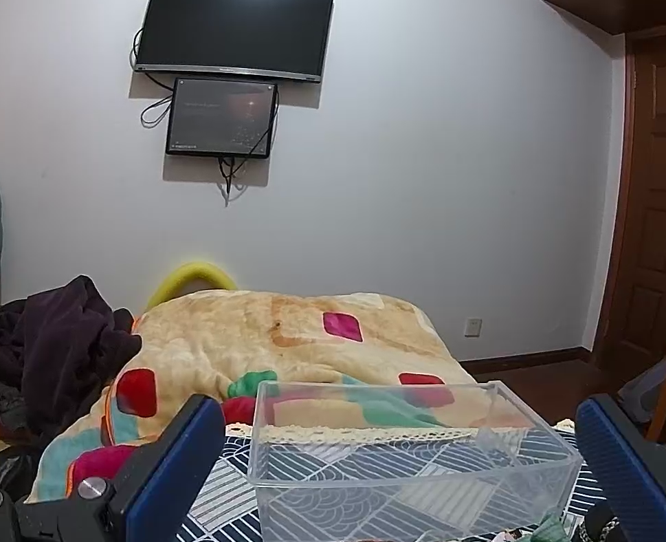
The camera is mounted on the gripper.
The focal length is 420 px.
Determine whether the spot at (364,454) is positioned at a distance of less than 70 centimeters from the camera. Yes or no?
yes
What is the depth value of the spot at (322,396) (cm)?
Maybe 40.8 centimeters.
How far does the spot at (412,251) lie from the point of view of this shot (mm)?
The camera is 1807 millimeters from the spot at (412,251).
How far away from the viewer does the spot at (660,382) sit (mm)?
It's 1337 millimeters away.
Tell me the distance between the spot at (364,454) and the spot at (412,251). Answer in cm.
My estimate is 146.7 centimeters.
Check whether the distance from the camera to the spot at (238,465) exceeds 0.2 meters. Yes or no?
yes
